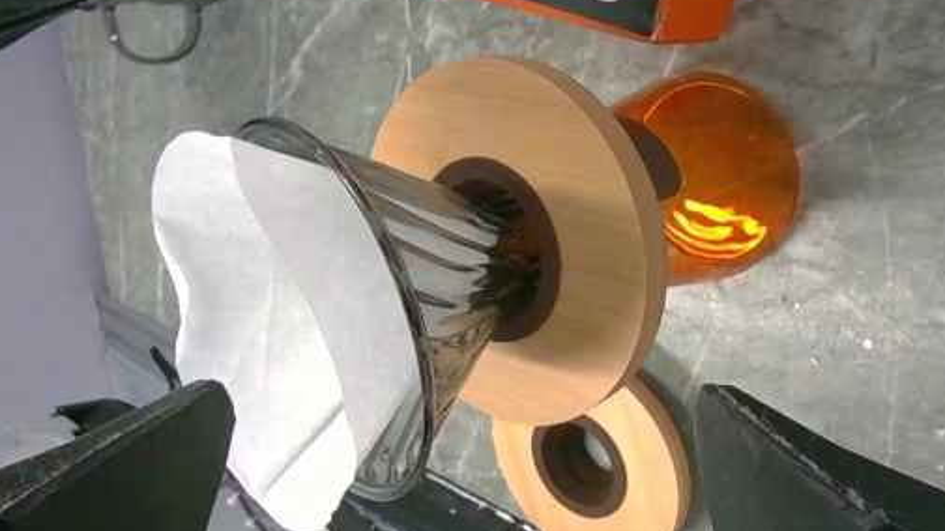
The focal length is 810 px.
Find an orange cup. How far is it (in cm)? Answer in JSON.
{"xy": [717, 189], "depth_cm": 29.8}
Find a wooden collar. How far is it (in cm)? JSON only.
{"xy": [566, 227], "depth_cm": 23.6}
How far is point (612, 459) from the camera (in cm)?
40.7
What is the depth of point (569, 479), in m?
0.44
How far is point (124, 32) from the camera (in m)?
0.69
